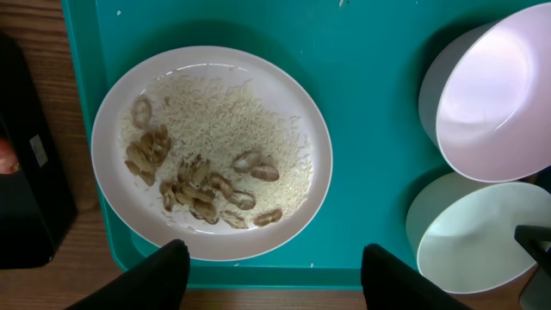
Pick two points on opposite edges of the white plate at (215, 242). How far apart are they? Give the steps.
Actual size ≈ 18.3 cm
Edges: (97, 113), (327, 192)
Size in the image = √((327 − 97)² + (192 − 113)²) = 243 px
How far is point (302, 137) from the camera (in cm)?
23.0
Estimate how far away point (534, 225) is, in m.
0.239
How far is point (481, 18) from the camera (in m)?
0.206
